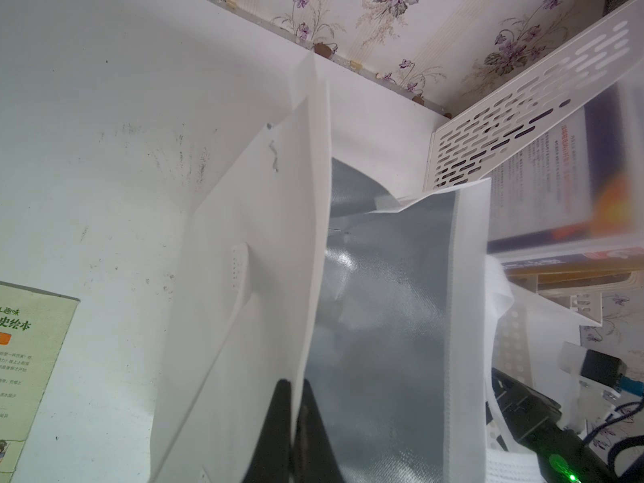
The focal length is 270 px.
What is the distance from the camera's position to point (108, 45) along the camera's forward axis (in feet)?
1.079

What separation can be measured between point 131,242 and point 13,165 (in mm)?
149

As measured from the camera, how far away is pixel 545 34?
465 mm

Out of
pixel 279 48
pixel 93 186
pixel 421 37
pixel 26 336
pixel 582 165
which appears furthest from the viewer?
pixel 421 37

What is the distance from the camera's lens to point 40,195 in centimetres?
27.6

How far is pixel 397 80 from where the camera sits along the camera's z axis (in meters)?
0.550

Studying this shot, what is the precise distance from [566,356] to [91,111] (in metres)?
0.639

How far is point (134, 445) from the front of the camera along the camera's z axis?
28.2 centimetres

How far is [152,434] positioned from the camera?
288 millimetres

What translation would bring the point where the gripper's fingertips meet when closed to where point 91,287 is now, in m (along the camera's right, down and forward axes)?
(-0.254, 0.001, 0.189)

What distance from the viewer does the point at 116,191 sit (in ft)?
1.012

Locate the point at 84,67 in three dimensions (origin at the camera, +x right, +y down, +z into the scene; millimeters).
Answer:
(-304, -209, 313)

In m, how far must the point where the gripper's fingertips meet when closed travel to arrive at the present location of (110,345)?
0.305

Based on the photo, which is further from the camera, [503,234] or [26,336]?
[503,234]

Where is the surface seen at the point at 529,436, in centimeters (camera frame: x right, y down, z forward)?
(22.1, 19.6, 31.9)

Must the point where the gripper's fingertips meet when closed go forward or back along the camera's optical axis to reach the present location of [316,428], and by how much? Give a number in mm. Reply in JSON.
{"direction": "back", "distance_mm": 24}

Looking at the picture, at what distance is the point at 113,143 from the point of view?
314mm

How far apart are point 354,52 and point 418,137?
190 mm

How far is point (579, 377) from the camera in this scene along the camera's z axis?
33.3cm

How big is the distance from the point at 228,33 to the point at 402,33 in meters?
0.288

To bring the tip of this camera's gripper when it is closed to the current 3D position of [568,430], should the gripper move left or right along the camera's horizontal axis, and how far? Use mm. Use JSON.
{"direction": "right", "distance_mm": 270}

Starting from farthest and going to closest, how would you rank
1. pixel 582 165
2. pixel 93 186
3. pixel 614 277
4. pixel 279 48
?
pixel 279 48, pixel 614 277, pixel 582 165, pixel 93 186

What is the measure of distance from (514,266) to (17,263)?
0.589 metres

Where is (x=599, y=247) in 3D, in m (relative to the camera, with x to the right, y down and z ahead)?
(0.267, 0.005, 0.294)

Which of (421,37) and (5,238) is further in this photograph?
(421,37)

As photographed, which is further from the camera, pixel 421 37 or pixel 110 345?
pixel 421 37

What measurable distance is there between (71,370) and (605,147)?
599 millimetres
